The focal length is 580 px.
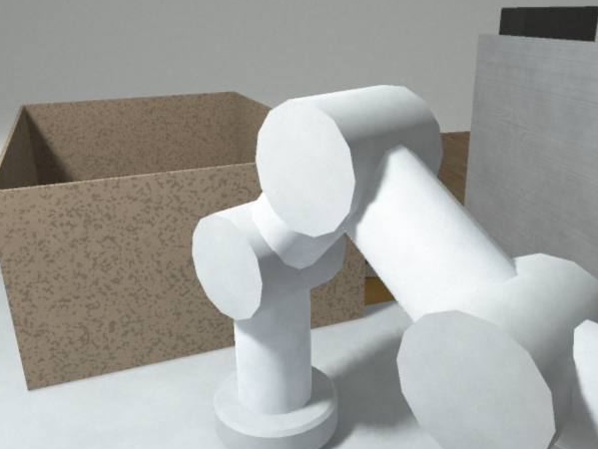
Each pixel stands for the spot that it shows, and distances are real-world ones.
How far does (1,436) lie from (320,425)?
1.007 feet

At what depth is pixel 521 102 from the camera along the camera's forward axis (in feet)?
3.698

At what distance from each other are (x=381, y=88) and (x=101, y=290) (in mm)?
374

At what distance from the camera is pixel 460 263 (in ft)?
1.073

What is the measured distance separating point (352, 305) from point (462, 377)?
0.444 m

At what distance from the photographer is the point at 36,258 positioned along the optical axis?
0.586 meters

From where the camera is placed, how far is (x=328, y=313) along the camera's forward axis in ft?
2.408

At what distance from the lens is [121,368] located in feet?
2.154

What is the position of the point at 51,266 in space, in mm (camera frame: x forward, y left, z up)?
(594, 250, -42)

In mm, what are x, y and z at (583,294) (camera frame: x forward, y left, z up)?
(320, -157, -39)

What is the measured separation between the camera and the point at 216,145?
4.026 feet

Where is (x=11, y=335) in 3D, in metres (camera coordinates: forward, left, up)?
(0.739, 0.361, -0.139)

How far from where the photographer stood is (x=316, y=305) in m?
0.724

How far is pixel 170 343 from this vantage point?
2.194 ft

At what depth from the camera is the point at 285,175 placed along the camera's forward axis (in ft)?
1.294
